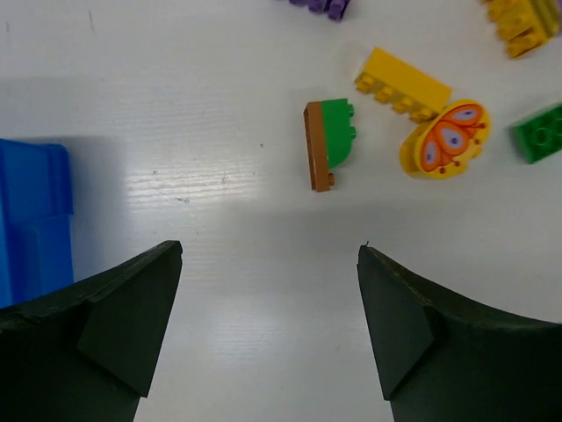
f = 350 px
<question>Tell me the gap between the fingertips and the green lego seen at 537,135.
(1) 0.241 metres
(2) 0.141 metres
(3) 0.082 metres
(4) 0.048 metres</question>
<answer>1</answer>
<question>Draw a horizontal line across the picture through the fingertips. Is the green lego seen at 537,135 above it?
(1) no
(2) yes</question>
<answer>2</answer>
